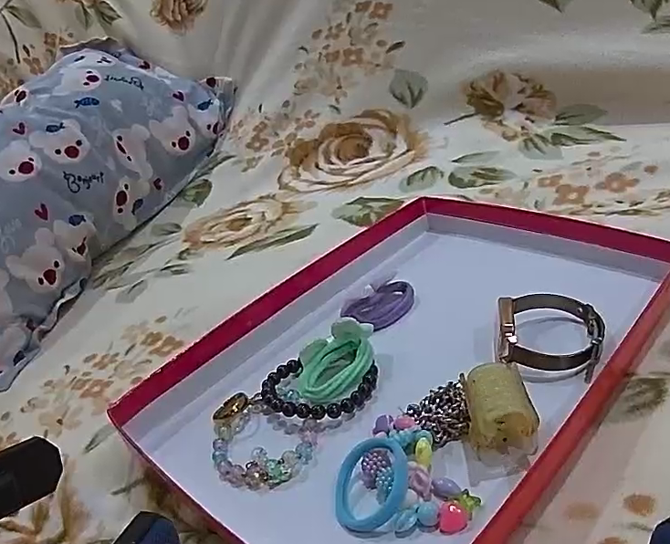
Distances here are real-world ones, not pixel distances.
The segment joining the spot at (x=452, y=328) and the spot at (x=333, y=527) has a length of 5.9 inches.
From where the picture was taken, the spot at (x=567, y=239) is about 14.3 inches away.
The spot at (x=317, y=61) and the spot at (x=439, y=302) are 18.0 inches apart.
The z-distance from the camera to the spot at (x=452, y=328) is 13.0 inches.
